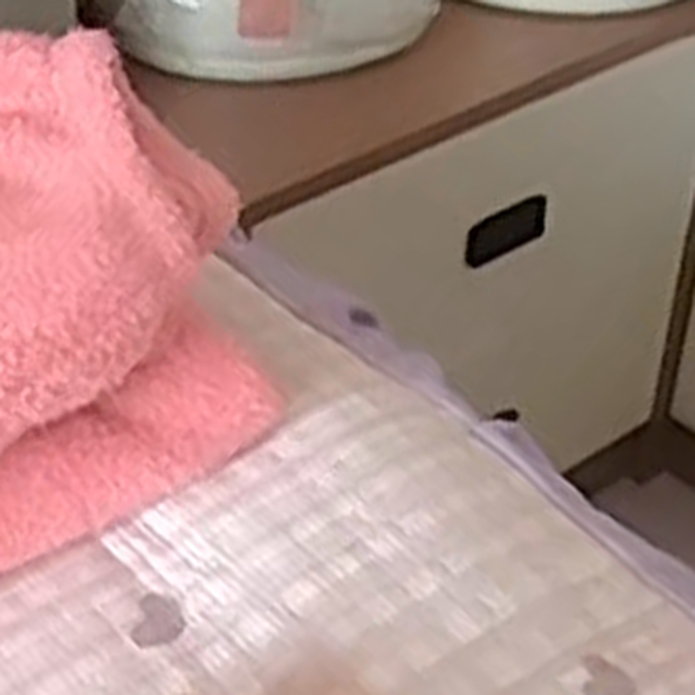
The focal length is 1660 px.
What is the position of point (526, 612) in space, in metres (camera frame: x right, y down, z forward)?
(0.069, 0.102, 0.658)

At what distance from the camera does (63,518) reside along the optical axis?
64.8 cm

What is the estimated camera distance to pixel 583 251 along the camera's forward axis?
150.5cm

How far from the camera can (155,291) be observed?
630 millimetres

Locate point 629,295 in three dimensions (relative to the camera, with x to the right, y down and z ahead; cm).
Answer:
(25.1, -4.8, 151.1)

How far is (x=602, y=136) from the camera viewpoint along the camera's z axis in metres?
1.425

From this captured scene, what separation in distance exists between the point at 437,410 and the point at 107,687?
0.205 meters

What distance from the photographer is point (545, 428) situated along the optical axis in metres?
1.611

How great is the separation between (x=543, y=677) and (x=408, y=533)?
0.269 ft

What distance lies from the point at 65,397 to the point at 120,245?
0.062 m

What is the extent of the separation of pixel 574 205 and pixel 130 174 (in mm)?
889

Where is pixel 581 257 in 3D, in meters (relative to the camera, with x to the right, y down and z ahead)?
(0.210, -0.082, 1.513)

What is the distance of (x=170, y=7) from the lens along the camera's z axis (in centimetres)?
110.6

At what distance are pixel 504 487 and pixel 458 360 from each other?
88.9cm

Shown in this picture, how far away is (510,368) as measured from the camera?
5.244 feet

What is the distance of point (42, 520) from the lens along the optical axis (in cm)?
64.1

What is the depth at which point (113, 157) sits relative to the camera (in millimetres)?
654
